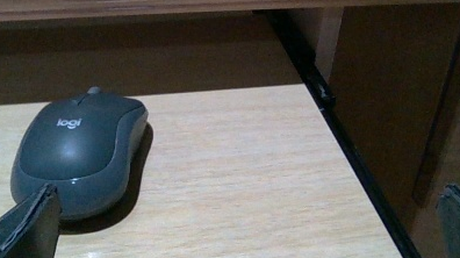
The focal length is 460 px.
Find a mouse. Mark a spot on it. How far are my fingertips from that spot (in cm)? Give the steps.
Where the fingertips would meet: pixel (243, 202), depth ≈ 10.0 cm
Mouse: pixel (81, 151), depth ≈ 20.3 cm
Ahead = object depth - fingertip depth = 20.3 - 10.0 = 10.3 cm
Right of the fingertips ≈ -6.3 cm
Down from the fingertips ≈ 0.1 cm
Total distance = √(ahead² + right² + down²) = √(10.3² + (-6.3)² + 0.1²) = 12.1 cm
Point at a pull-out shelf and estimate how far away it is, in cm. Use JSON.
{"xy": [230, 164], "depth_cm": 24.7}
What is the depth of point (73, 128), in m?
0.210
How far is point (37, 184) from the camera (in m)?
0.195
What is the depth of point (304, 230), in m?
0.207
